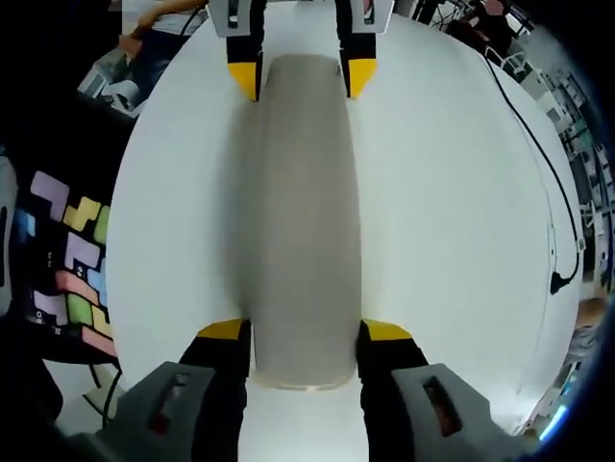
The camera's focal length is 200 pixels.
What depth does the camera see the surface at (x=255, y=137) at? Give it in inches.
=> 5.3 in
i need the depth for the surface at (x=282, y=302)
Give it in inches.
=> 3.5 in
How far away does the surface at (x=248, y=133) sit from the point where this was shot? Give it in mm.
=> 136 mm
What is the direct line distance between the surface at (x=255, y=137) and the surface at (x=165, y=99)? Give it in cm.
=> 13.5 cm
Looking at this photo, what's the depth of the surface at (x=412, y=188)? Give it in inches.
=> 5.2 in
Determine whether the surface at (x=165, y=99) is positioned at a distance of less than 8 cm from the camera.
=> no
